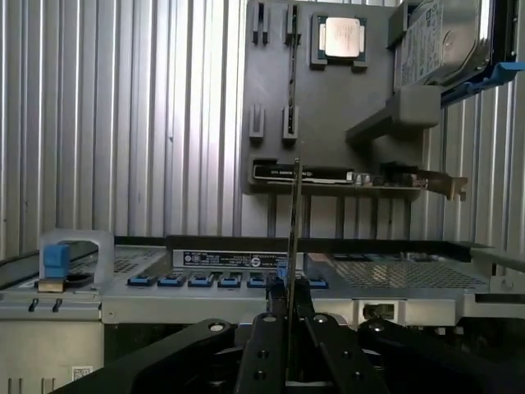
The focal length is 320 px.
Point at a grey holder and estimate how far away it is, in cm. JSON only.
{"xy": [102, 238], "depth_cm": 23.1}
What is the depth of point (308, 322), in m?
0.109
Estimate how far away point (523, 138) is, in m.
0.376
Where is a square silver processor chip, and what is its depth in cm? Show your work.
Position in the image: (341, 34)
Endpoints: (320, 37), (360, 37)
Size in pixels = 360 - 320 = 40 px
Physical size ≈ 4.4 cm
Distance = focal length × physical size / size in pixels = 320 × 4.4 / 40 = 35.2 cm
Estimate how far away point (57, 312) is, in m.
0.197
